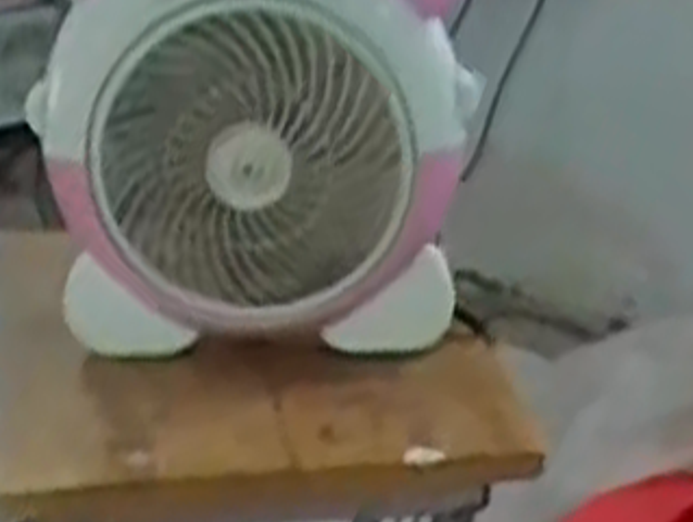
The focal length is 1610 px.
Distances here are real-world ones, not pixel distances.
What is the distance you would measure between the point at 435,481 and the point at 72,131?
0.31m

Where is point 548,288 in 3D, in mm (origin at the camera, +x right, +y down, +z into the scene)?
(351, 48, 2852)

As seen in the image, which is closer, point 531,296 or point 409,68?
point 409,68

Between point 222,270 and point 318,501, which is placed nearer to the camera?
point 318,501

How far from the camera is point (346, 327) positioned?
1090 millimetres

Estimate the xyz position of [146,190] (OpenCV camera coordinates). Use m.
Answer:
(-0.124, -0.044, 1.000)

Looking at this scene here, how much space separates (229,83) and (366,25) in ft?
0.33

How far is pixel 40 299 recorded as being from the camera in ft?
3.47

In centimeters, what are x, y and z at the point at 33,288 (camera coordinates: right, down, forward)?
(-20.9, 1.8, 106.8)

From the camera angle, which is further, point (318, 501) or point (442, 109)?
point (442, 109)

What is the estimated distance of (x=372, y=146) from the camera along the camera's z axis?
1019mm

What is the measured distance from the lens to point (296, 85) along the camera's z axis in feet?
3.27

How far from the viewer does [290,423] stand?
953mm

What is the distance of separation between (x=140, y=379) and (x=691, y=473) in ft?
2.60

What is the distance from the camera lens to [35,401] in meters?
1.01

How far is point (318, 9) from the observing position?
104.0 centimetres

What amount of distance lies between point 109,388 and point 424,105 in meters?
0.26

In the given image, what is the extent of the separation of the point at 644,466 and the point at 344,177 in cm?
75.2

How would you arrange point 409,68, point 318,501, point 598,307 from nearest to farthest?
point 318,501, point 409,68, point 598,307

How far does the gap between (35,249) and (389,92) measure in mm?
259

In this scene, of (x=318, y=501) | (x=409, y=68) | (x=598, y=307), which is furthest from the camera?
(x=598, y=307)

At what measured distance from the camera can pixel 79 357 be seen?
1.01m

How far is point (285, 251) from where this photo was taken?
3.429ft
